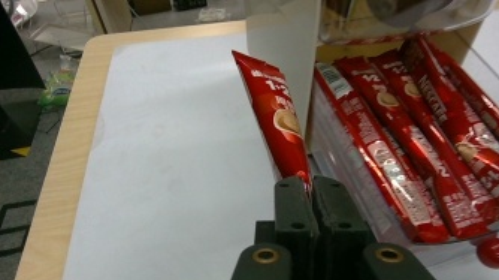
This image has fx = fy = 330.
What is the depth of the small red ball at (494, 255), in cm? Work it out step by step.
Real size ≈ 1.7 cm
Edge pixels: (494, 235), (494, 267)
Size in pixels = 267 − 235 = 32 px
Depth = focal length × real size ÷ size in pixels = 330 × 1.7 ÷ 32 = 17.5 cm
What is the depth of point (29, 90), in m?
1.348
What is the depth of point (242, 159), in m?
0.268
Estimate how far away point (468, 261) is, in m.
0.212
